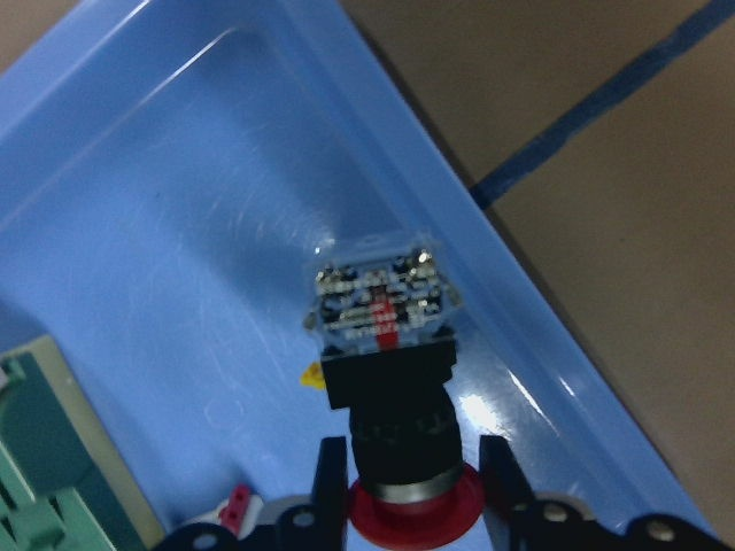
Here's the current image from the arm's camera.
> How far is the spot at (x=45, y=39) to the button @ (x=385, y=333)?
14.6 cm
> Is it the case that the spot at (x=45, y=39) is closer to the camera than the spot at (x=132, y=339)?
yes
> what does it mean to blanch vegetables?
boil briefly, then cool in ice water
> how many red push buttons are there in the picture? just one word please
one
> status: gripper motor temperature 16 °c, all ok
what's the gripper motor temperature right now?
the gripper motor is at 16 °c.
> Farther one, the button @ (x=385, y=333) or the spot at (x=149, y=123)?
the spot at (x=149, y=123)
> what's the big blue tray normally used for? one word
holding
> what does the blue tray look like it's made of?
smooth, shiny plastic
